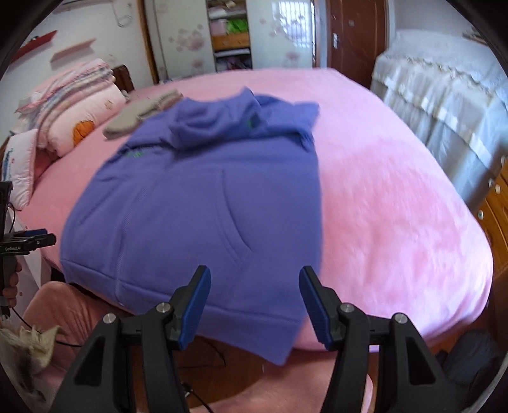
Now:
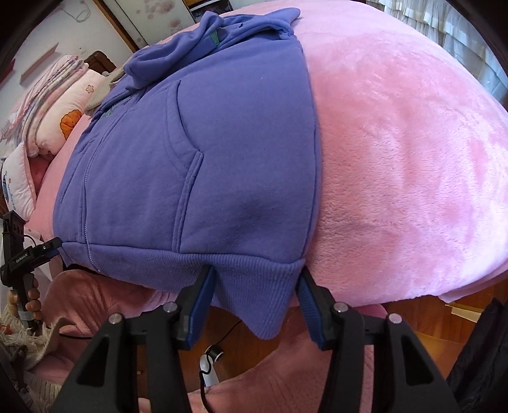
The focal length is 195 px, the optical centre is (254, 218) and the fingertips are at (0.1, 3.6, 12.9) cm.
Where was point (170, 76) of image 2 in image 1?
[210, 153]
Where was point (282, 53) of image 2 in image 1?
[305, 169]
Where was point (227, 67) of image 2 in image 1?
[263, 169]
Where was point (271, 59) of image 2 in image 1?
[297, 175]
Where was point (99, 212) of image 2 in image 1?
[143, 262]
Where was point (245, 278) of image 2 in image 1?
[272, 326]
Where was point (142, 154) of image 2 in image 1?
[195, 230]
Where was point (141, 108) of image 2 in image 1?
[185, 178]
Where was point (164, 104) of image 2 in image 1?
[212, 190]
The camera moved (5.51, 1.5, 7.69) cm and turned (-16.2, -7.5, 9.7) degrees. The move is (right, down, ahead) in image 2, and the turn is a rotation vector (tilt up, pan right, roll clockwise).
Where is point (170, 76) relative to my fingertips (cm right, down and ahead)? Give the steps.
In image 1: (210, 153)
Lens distortion: too large to triangulate
Depth by eye ≈ 19.4 cm
Right of the camera ≈ -11.6 cm
Down from the camera ≈ -19.5 cm
From the fingertips = (right, down, depth) - fingertips = (-11.6, -19.5, 19.4) - (0.1, 3.6, 12.9) = (-11.7, -23.1, 6.5) cm
Would closing now pinch that exact spot? no
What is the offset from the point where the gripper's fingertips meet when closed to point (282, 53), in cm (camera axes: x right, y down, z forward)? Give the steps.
In image 1: (305, 169)
Lens distortion: too large to triangulate
Depth by eye ≈ 13.9 cm
Right of the camera ≈ 2.7 cm
Down from the camera ≈ -16.3 cm
From the fingertips = (right, down, depth) - fingertips = (2.7, -16.3, 13.9) - (0.1, 3.6, 12.9) = (2.6, -19.9, 1.0) cm
Would closing now pinch that exact spot? no
